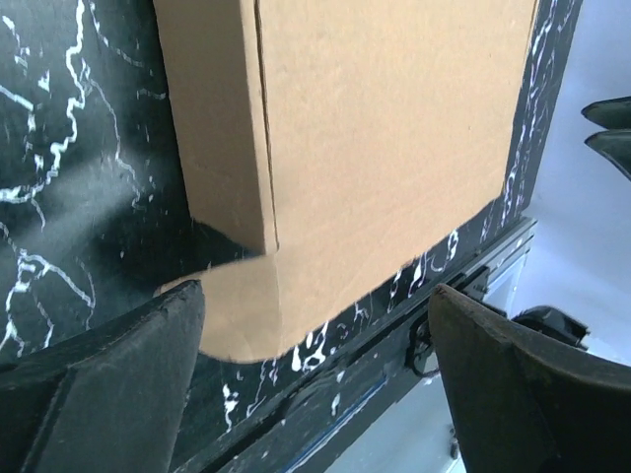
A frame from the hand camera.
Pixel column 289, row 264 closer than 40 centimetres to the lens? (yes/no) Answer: yes
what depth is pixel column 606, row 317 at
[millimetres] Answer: Somewhere near 703 millimetres.
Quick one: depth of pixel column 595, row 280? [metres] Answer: Roughly 0.698 metres from the viewpoint.
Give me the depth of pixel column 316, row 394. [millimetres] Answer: That's 387 millimetres.
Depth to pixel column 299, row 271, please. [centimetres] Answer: 19.8 centimetres from the camera.
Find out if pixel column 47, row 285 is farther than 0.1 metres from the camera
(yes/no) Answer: yes
